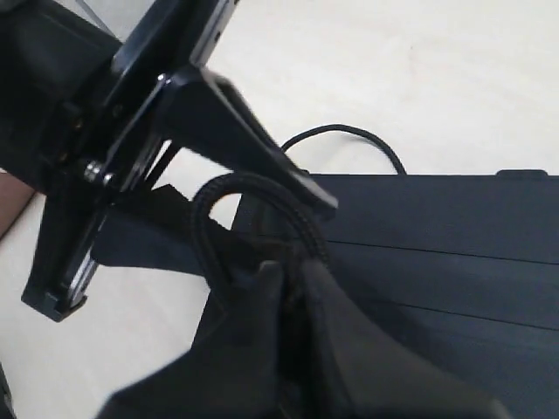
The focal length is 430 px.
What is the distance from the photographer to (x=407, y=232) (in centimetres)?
29.0

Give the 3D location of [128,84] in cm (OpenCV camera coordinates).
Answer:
(-5.5, -3.9, 15.8)

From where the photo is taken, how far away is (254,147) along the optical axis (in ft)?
0.552

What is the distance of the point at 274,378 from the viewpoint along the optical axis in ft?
0.206

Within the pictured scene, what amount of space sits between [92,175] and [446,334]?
211mm

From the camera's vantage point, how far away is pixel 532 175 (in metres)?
0.279

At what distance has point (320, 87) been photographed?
477 millimetres

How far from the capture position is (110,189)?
0.178 meters

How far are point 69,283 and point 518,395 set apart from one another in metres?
0.231

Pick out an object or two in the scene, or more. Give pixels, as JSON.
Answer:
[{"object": "cord", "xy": [252, 182]}]

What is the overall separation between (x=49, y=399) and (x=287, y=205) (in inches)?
16.70

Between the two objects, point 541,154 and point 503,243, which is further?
point 541,154

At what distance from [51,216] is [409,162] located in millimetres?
303

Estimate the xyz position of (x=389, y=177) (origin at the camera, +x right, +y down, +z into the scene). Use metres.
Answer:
(0.080, -0.010, 0.313)

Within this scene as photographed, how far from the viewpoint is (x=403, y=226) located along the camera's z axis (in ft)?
0.960

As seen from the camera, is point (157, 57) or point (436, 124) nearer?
point (157, 57)

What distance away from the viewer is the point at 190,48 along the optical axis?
0.547ft

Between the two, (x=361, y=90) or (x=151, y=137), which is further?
(x=361, y=90)
